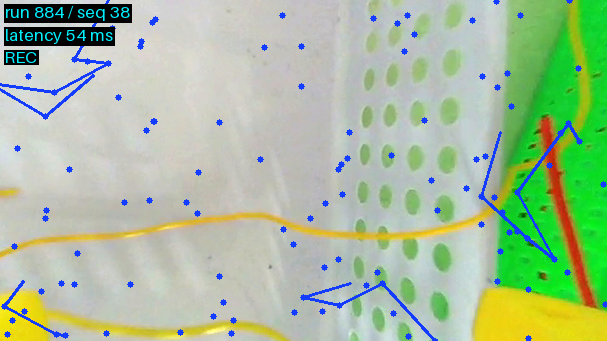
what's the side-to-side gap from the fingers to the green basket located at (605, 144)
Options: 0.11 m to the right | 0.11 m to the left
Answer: 0.11 m to the right
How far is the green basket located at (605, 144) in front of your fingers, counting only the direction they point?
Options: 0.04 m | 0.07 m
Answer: 0.07 m
